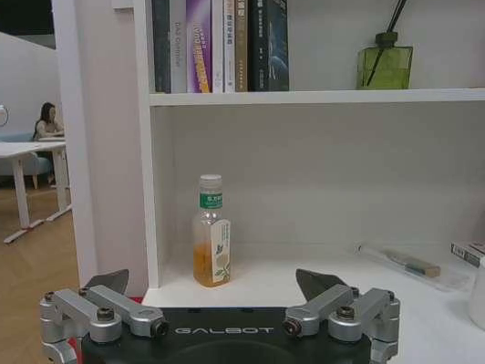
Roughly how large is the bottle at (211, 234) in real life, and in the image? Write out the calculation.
Real size ≈ 20.4 cm
Endpoints: (211, 175), (211, 286)
Size in the image = 286 - 175 = 111 px
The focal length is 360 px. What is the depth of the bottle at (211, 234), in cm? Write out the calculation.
Depth = focal length * real size / size in the image = 360 * 20.4 / 111 = 66.2 cm
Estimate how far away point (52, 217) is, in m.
3.595
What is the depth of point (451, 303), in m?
0.594
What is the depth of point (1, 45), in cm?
491.2
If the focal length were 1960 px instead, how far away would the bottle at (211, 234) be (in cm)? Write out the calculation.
Depth = focal length * real size / size in the image = 1960 * 20.4 / 111 = 360.2 cm
